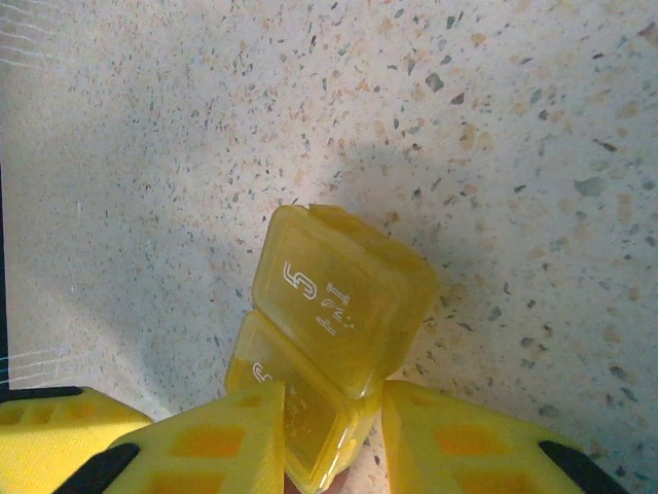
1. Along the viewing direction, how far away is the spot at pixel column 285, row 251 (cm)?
9.1
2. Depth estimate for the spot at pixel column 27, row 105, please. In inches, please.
15.3
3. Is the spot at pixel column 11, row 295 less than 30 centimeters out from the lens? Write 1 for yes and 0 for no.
0
